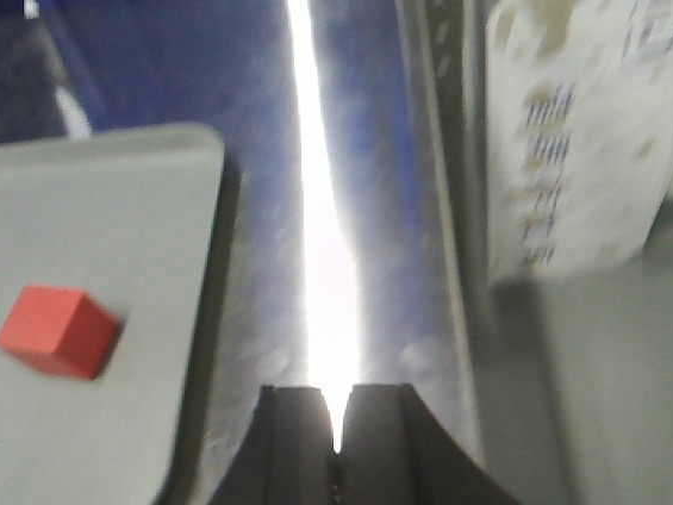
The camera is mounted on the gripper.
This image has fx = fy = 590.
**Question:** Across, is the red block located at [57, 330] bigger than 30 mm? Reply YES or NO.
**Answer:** YES

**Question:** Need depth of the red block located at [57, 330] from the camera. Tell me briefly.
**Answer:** The camera is 283 mm from the red block located at [57, 330].

